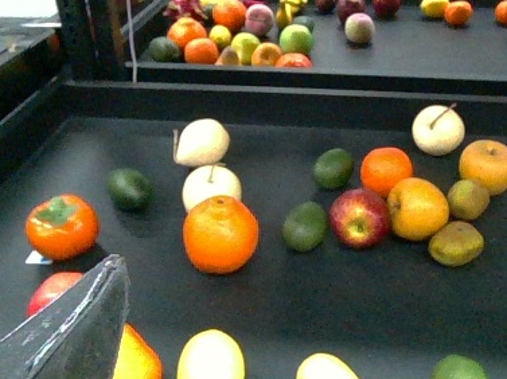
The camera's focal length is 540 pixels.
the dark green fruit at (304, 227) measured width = 6.1 cm
